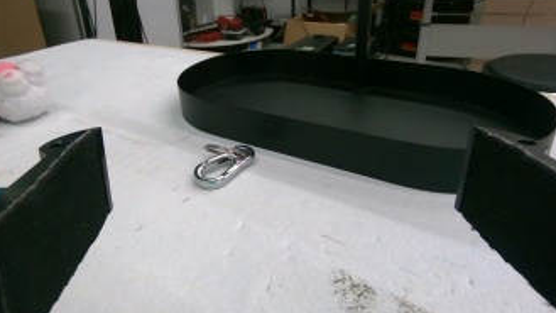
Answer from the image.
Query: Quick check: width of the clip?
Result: Approximately 3.5cm.
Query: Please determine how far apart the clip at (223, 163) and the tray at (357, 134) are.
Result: Approximately 9.1cm.
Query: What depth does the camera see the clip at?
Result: Approximately 25.4cm.
